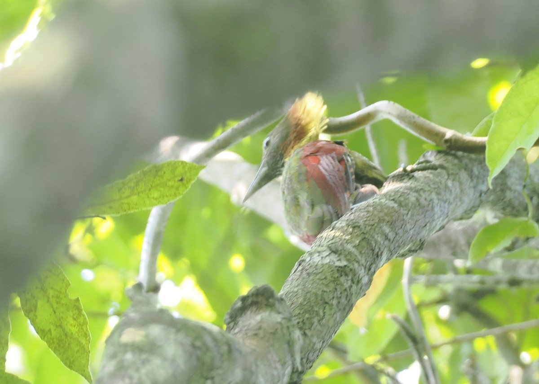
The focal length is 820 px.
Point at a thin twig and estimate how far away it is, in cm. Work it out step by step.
Location: (198, 157)
Endpoints: (138, 280), (267, 109)
Size in the image = sqrt((267 - 138)^2 + (280 - 109)^2) = 214 px
Physical size ≈ 14.3 cm
Depth = focal length * physical size / size in the image = 820 * 14.3 / 214 = 54.8 cm
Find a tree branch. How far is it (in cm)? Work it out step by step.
Location: (383, 238)
Endpoints: (293, 313), (522, 160)
Size in the image = sqrt((522 - 293)^2 + (313 - 160)^2) = 275 px
Physical size ≈ 15.0 cm
Depth = focal length * physical size / size in the image = 820 * 15.0 / 275 = 44.7 cm
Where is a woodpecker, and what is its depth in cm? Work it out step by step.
Location: (313, 170)
Endpoints: (286, 113), (337, 218)
Size in the image = sqrt((337 - 286)^2 + (218 - 113)^2) = 117 px
Physical size ≈ 7.9 cm
Depth = focal length * physical size / size in the image = 820 * 7.9 / 117 = 55.4 cm
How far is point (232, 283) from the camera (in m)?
0.802
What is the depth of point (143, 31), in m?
0.276
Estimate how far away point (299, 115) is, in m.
0.644
